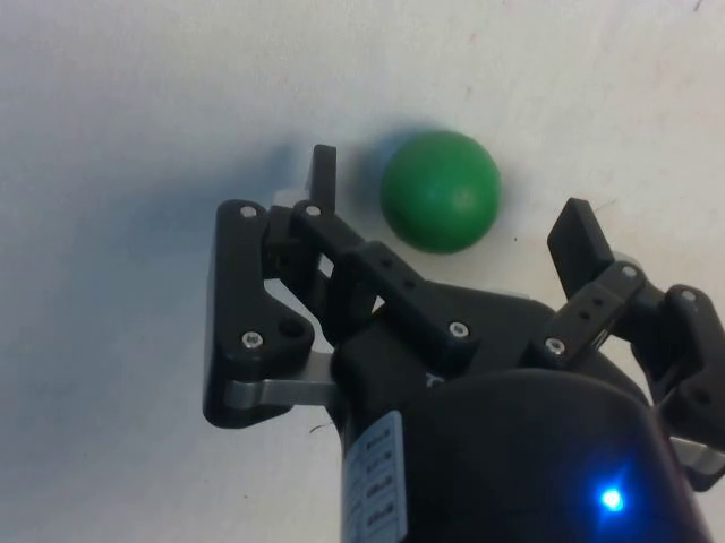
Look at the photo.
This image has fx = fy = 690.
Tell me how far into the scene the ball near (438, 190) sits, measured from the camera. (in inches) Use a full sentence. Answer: Measured from the camera, the ball near (438, 190) is 9.1 in away.
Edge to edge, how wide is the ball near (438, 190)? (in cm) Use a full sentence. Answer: The ball near (438, 190) is approximately 4.2 cm in width.
